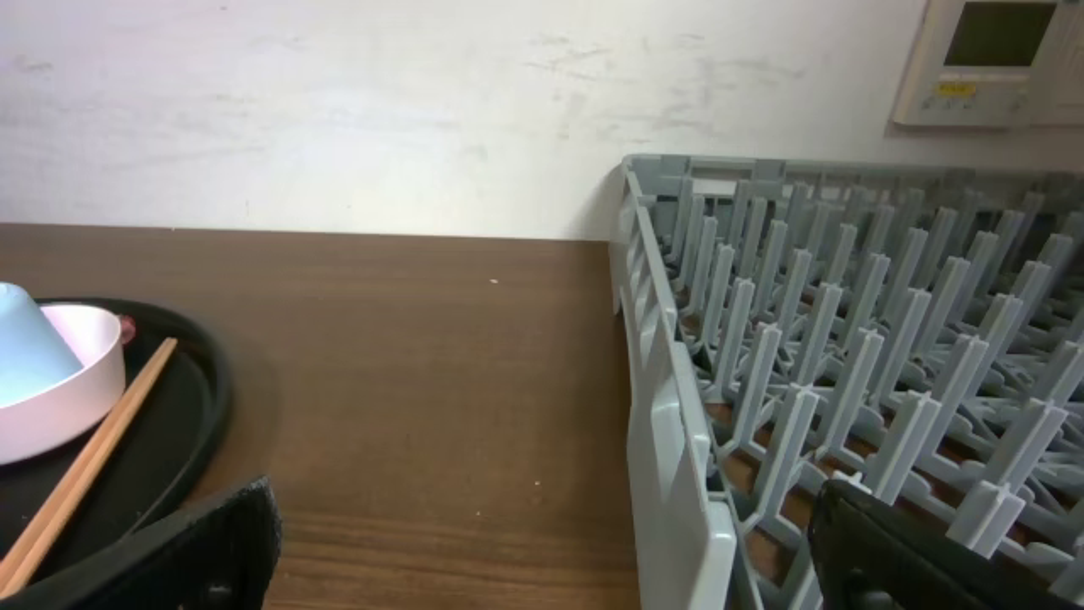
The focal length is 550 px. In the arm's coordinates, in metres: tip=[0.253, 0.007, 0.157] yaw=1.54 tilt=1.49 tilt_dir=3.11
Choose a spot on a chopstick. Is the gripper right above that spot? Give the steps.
Chopstick: at (95, 451)
Where the gripper would land: below the picture
Offset right in the picture ≈ -0.258 m
Offset up in the picture ≈ 0.167 m
Picture right, in the arm's axes = (cos(yaw), sin(yaw)) = (cos(1.54), sin(1.54)) = (0.031, 1.000)
Picture up, in the arm's axes = (-sin(yaw), cos(yaw)) = (-1.000, 0.031)
Move = offset right * picture right + offset up * picture up = -0.258 * (0.031, 1.000) + 0.167 * (-1.000, 0.031) = (-0.175, -0.253) m
Target = tip + move = (0.253, 0.007) + (-0.175, -0.253) = (0.078, -0.246) m
Length of the move = sqrt((-0.175)^2 + (-0.253)^2) = 0.308 m
Lined up (within 0.02 m)? 0.308 >= 0.02, so no
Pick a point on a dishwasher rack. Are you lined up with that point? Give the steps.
Dishwasher rack: at (868, 304)
Where the gripper would land: below the picture
Offset right in the picture ≈ 0.241 m
Offset up in the picture ≈ 0.288 m
Picture right, in the arm's axes = (cos(yaw), sin(yaw)) = (cos(1.54), sin(1.54)) = (0.031, 1.000)
Picture up, in the arm's axes = (-sin(yaw), cos(yaw)) = (-1.000, 0.031)
Move = offset right * picture right + offset up * picture up = 0.241 * (0.031, 1.000) + 0.288 * (-1.000, 0.031) = (-0.281, 0.250) m
Target = tip + move = (0.253, 0.007) + (-0.281, 0.250) = (-0.028, 0.257) m
Length of the move = sqrt((-0.281)^2 + 0.250^2) = 0.376 m
Lined up (within 0.02 m)? 0.376 >= 0.02, so no
